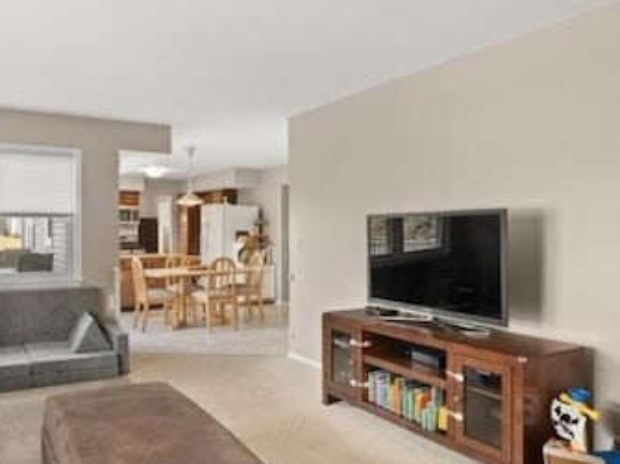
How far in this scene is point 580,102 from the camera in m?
3.08

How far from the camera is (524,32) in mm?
3297

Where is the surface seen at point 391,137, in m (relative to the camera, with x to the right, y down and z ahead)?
(0.59, -0.73, 4.18)

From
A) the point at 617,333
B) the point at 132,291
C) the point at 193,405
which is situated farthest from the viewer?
the point at 132,291

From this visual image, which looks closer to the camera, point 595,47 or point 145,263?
point 595,47

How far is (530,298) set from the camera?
130 inches

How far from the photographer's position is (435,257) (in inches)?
136

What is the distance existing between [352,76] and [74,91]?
2.23 meters

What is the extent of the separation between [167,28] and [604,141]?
95.3 inches

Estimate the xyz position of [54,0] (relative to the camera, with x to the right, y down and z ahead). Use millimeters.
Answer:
(-1304, -1180, 2417)

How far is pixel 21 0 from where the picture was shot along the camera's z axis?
2.38 meters

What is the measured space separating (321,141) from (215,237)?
496 cm

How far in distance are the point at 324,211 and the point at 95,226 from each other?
226 cm

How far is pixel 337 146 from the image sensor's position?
4.70 m

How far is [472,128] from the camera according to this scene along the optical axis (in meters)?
3.61

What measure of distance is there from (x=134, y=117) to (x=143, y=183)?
229 inches

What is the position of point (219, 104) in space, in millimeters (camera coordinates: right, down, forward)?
(-863, -1174, 4642)

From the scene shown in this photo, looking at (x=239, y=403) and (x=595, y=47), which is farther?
(x=239, y=403)

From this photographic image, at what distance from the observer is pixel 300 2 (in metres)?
2.67

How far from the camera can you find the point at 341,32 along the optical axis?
3.12m

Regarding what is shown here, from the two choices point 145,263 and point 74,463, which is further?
point 145,263

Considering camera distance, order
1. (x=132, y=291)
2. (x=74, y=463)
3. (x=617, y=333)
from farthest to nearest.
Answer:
(x=132, y=291), (x=617, y=333), (x=74, y=463)

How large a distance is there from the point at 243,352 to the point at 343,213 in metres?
1.93
